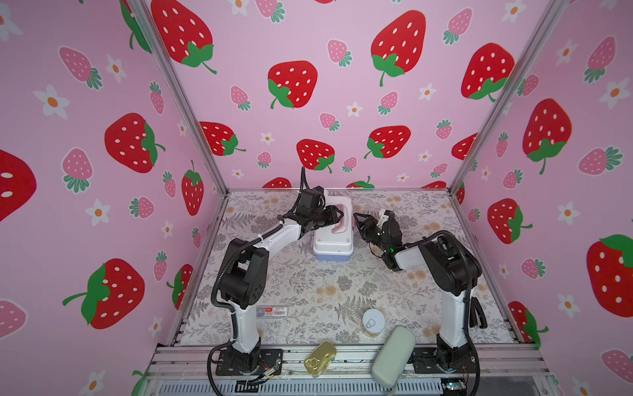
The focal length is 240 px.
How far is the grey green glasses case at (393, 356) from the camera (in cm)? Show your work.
Edge pixels: (379, 384), (407, 328)
Actual size: about 18.7 cm
Size in the image = sqrt((407 - 379)^2 + (384 - 328)^2) = 63 px
Depth = focal length * actual size / size in the image = 240 * 18.7 / 63 = 71.2 cm
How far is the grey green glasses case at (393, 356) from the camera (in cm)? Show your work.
Edge pixels: (379, 349), (407, 363)
Actual size: about 9.1 cm
Size in the image = sqrt((407 - 379)^2 + (363 - 349)^2) = 31 px
Depth = focal length * actual size / size in the image = 240 * 9.1 / 31 = 70.5 cm
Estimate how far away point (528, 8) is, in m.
0.720
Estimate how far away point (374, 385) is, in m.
0.721
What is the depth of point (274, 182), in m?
1.255
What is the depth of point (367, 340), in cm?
79.8
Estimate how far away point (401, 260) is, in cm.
75.7
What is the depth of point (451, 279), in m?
0.542
